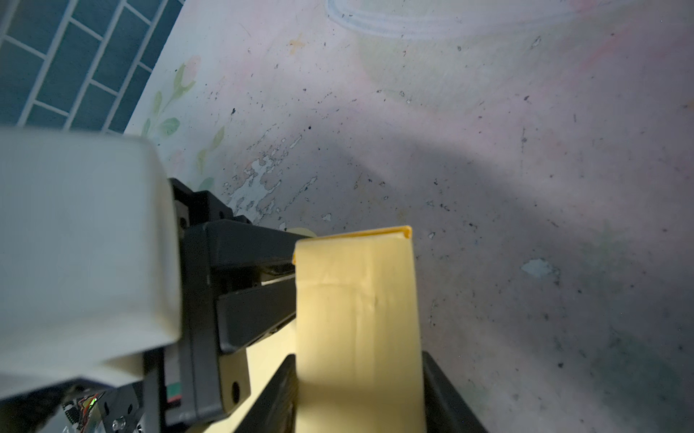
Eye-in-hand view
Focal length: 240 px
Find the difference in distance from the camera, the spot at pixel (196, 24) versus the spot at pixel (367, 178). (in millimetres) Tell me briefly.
About 162 millimeters.

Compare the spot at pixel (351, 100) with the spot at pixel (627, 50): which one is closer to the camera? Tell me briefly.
That would be the spot at pixel (627, 50).

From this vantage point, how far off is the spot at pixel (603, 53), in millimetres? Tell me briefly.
It's roughly 145 millimeters from the lens.

